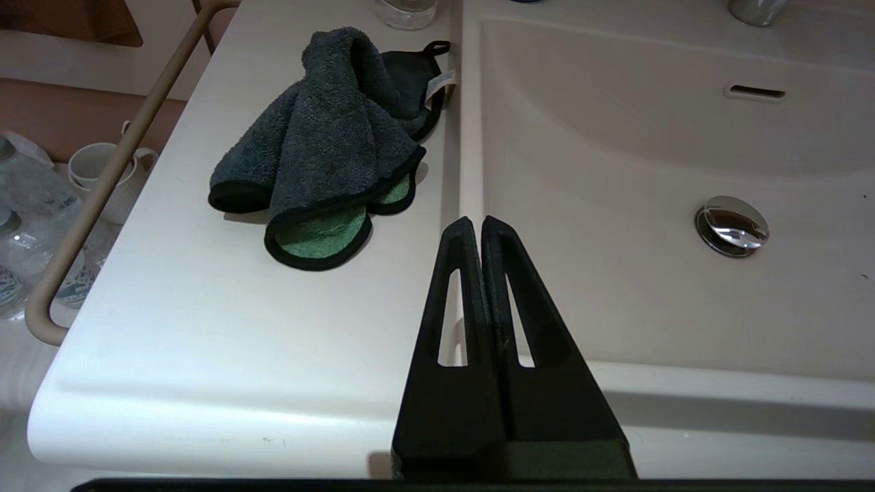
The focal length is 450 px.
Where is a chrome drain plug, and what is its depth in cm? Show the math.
Location: (730, 223)
Opposite edges: (707, 202), (755, 250)
Size in pixels = sqrt((755 - 707)^2 + (250 - 202)^2) = 68 px
Physical size ≈ 6.3 cm
Depth = focal length * physical size / size in pixels = 450 * 6.3 / 68 = 41.7 cm
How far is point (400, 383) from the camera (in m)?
0.28
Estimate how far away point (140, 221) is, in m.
0.32
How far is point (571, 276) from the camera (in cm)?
37.2
